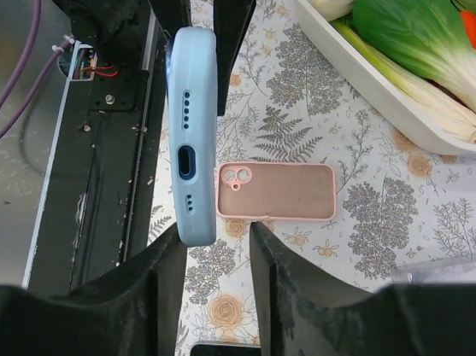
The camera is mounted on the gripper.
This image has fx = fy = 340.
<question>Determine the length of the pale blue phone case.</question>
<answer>7.2 cm</answer>
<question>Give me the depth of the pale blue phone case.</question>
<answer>9.8 cm</answer>
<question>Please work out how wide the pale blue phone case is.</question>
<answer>1.5 cm</answer>
